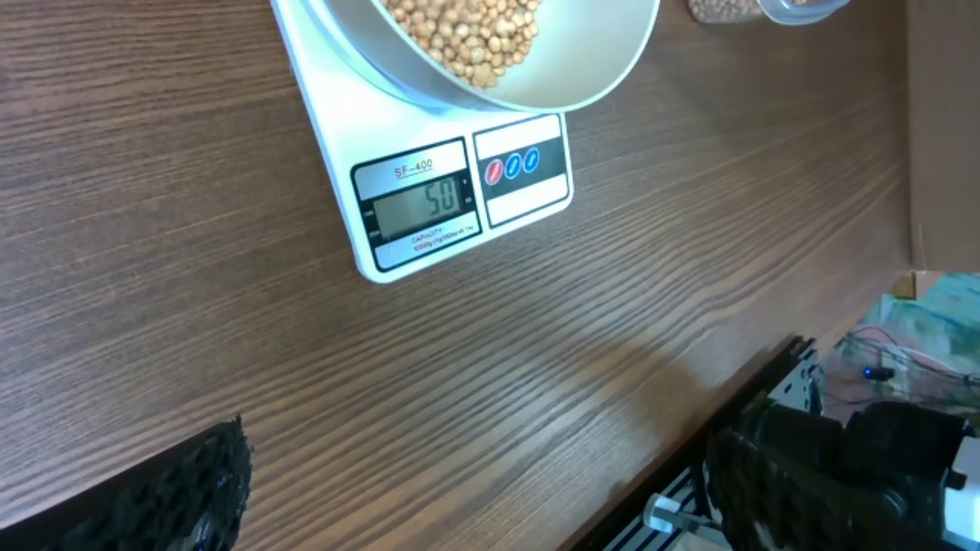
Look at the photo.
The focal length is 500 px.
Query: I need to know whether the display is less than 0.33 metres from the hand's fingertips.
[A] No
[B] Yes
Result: B
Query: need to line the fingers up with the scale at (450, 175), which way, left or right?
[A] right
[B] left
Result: B
